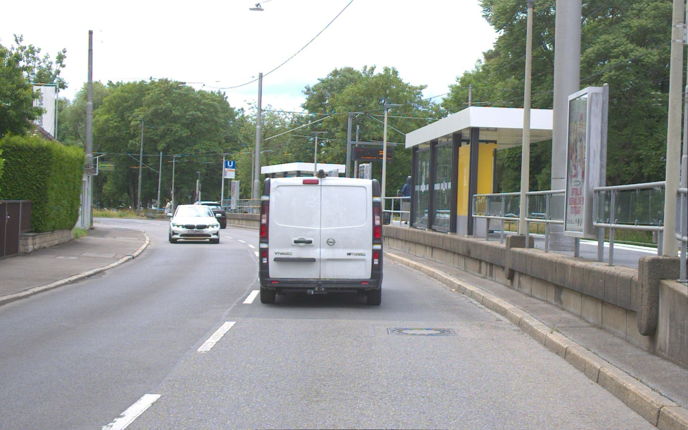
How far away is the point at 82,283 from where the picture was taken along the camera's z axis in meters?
23.2

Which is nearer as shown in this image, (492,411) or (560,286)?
(492,411)

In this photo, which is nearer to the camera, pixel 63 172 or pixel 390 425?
pixel 390 425

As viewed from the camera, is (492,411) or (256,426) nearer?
(256,426)

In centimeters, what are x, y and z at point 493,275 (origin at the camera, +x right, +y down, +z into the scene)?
(290, 122, 2344)

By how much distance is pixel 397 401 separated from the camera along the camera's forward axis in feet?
31.2

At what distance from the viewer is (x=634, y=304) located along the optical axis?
11993 millimetres

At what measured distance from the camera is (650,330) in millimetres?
11426

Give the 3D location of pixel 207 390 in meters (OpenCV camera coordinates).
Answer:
(-1.08, 1.44, 9.88)

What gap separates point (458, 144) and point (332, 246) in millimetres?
13008

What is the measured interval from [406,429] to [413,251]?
90.4 feet

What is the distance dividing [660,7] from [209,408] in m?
61.9

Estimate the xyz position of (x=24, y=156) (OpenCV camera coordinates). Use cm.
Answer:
(-849, -143, 3282)

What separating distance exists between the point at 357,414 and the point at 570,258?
8.82 meters

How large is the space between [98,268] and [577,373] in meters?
16.9

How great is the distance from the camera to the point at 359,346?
13.2m

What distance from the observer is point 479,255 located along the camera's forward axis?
80.5ft

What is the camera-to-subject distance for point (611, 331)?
13605mm

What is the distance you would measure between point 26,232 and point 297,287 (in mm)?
15192

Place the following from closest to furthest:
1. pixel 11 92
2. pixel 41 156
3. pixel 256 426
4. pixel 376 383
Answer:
pixel 256 426 → pixel 376 383 → pixel 41 156 → pixel 11 92

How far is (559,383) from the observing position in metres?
10.7

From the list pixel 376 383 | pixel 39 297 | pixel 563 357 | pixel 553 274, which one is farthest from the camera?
pixel 39 297

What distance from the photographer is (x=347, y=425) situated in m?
8.52
